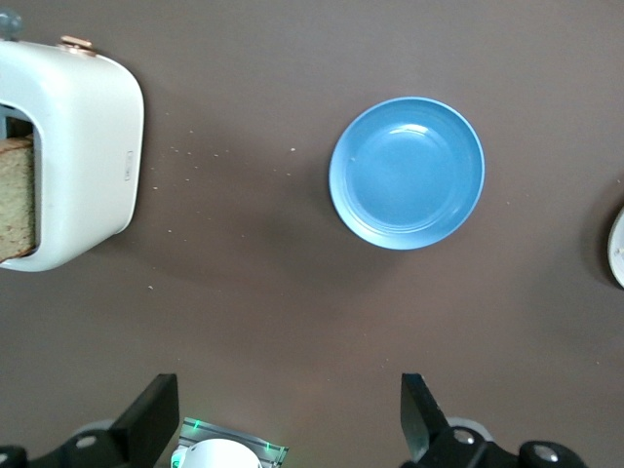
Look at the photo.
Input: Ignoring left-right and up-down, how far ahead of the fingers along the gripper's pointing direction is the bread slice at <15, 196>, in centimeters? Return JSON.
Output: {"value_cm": 19.4}
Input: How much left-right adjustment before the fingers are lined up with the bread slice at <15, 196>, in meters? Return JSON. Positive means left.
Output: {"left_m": 0.272}
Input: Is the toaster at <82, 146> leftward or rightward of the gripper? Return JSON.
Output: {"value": "left"}
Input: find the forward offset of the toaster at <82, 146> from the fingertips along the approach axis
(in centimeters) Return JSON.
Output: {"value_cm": 21.6}
